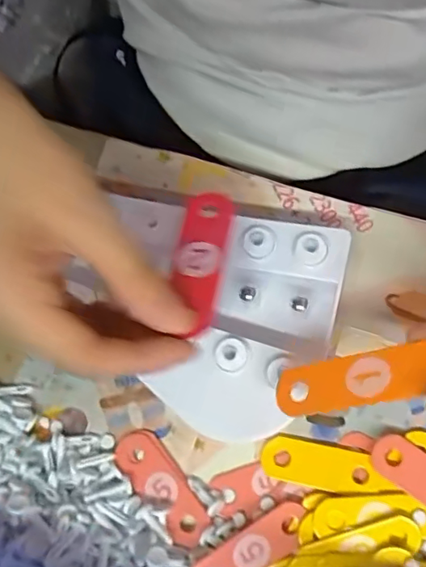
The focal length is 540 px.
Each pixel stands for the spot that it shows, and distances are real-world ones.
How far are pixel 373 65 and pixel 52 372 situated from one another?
25.2 centimetres

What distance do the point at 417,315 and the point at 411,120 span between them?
0.133 m

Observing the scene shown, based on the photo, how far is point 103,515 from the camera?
0.873 ft

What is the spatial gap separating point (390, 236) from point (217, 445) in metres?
0.154

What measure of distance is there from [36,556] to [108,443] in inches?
2.61

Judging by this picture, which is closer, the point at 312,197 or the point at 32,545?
the point at 32,545

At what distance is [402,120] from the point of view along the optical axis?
0.340 m

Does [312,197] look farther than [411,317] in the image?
Yes

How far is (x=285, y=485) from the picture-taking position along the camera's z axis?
270 mm

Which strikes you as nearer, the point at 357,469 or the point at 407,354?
the point at 407,354

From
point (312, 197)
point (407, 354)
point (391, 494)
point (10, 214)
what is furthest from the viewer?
point (312, 197)

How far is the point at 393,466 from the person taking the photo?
0.255 meters

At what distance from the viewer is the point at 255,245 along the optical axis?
276 mm

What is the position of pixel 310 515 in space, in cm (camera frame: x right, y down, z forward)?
(4.9, 11.8, 25.5)

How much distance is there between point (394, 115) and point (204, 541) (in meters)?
0.274

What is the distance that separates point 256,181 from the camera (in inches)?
12.85

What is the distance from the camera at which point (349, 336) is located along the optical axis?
0.954 feet

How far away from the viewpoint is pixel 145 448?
0.948ft

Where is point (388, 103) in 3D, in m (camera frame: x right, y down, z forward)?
(0.108, -0.109, 0.337)

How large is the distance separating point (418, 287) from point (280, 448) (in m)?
0.119

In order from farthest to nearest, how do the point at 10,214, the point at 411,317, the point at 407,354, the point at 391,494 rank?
the point at 411,317
the point at 391,494
the point at 407,354
the point at 10,214

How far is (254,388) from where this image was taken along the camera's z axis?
0.265m

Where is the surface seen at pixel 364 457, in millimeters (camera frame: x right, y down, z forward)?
(79, 91, 264)
